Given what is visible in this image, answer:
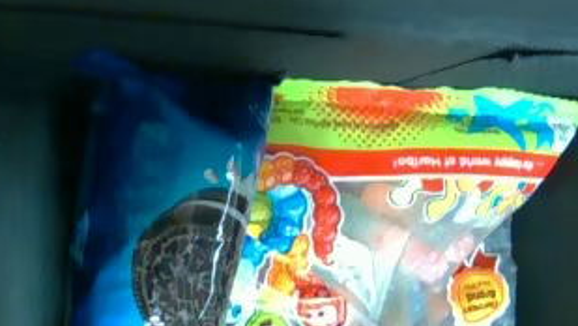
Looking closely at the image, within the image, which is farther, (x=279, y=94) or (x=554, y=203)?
(x=554, y=203)

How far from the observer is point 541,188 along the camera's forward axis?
22.6 cm

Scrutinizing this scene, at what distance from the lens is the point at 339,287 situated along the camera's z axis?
18.4cm

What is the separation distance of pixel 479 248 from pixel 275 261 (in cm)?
8.1

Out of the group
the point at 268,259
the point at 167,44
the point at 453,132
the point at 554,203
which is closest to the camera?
the point at 167,44

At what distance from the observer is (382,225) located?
187 millimetres

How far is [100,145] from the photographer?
0.453 feet

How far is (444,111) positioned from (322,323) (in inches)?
2.89

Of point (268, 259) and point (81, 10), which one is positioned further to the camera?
point (268, 259)

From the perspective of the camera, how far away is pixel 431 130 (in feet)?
0.630

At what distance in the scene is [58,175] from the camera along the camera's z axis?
14.4cm

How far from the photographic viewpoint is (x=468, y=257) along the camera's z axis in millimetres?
212

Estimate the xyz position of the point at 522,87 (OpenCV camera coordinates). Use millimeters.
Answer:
(64, -21, 184)

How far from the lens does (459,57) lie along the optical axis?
0.150 meters

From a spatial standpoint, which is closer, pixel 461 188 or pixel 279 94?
pixel 279 94

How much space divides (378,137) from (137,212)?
0.080 meters

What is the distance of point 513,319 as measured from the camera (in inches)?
8.80

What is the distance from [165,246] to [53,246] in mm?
31

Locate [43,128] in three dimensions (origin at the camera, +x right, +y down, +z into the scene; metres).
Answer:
(-0.060, -0.009, 0.142)

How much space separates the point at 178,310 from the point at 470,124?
110mm

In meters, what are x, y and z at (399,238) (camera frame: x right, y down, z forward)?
(0.033, 0.023, 0.191)

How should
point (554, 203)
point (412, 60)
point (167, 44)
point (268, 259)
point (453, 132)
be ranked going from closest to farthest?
point (167, 44) < point (412, 60) < point (268, 259) < point (453, 132) < point (554, 203)
